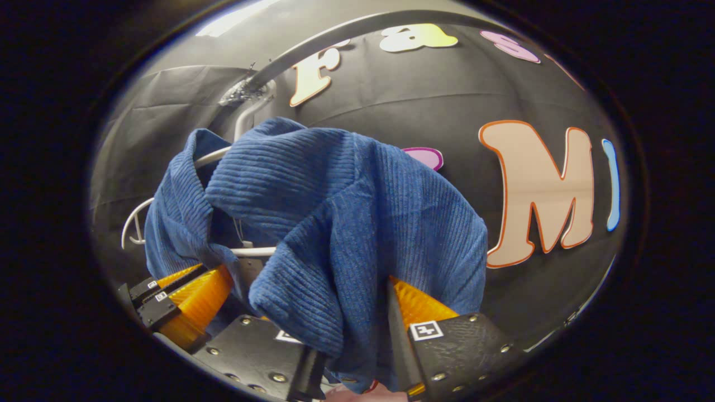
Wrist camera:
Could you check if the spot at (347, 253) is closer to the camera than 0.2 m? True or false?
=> True.
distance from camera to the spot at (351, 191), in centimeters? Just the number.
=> 11.4
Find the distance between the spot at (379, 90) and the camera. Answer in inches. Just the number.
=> 12.8
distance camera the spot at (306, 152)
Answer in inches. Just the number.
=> 4.1
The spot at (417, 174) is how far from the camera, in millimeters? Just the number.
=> 128
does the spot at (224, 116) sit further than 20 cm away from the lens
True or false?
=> True.
